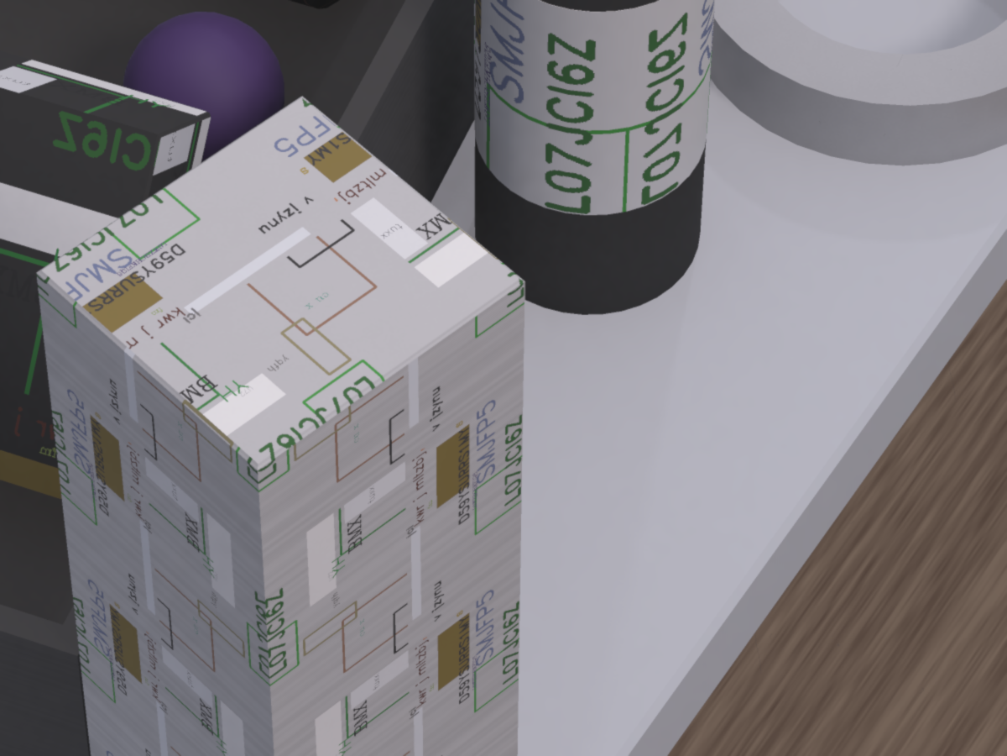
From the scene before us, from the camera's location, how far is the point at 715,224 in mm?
1220

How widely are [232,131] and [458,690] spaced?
0.228 m

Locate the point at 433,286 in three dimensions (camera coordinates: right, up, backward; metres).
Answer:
(-0.014, 0.018, -0.932)

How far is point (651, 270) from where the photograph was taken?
46.99 inches

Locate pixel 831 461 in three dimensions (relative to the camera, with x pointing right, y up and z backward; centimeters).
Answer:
(8.4, -2.1, -117.1)

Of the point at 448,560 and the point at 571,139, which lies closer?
the point at 448,560

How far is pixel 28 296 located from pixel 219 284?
0.199 m

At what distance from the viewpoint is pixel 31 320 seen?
1.123 meters

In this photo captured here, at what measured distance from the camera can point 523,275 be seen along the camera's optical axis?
3.924 feet

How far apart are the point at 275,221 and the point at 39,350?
0.639 ft

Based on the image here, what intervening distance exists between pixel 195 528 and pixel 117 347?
0.148 ft

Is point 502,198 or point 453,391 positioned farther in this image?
point 502,198

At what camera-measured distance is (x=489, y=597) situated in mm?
1008

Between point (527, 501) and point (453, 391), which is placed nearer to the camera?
point (453, 391)

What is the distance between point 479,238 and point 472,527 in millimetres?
237

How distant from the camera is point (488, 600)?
1.009 metres

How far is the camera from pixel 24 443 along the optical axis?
113.0 centimetres

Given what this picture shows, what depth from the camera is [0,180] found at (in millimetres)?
1118

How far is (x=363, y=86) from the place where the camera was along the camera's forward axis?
3.769 feet

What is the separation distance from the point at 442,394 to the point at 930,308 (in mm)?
293

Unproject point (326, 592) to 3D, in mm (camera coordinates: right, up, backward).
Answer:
(-37, -45, -953)
